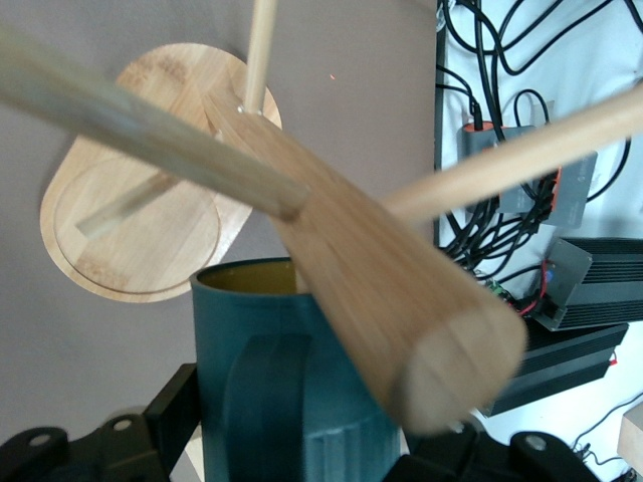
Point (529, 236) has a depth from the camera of 484 mm.
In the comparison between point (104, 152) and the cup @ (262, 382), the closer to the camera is the cup @ (262, 382).
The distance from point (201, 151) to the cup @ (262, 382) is 56 mm.
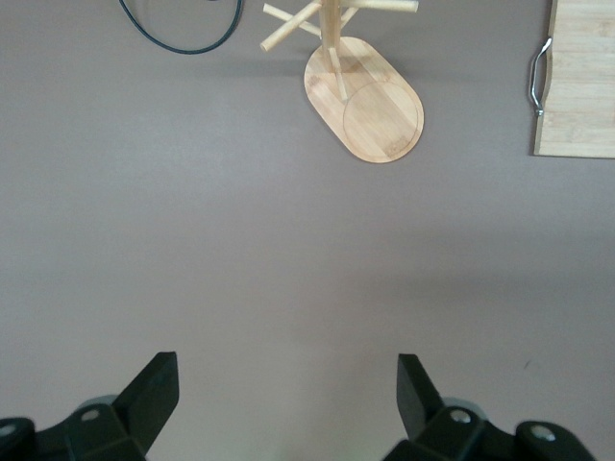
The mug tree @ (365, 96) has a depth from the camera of 596 mm.
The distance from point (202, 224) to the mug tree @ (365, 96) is 348 mm.
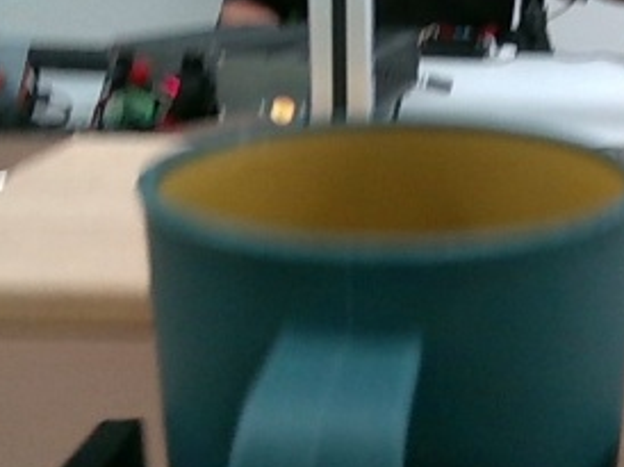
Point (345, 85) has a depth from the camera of 576 mm.
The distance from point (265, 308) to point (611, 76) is 924 mm.
